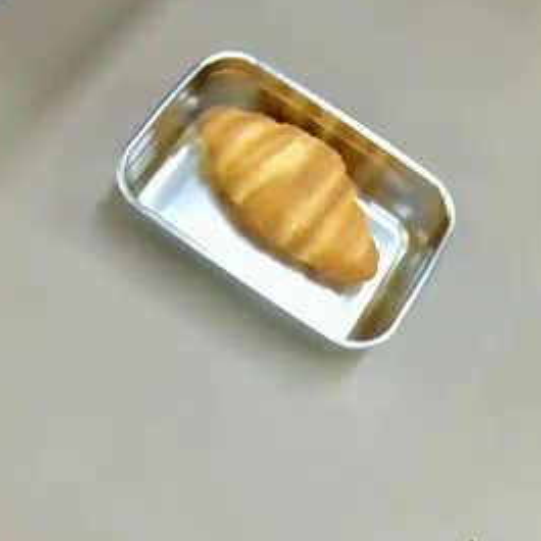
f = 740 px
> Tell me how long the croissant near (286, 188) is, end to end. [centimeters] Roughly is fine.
Estimated 13 cm.
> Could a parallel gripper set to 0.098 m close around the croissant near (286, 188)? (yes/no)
yes
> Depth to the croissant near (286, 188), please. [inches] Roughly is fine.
About 17 in.
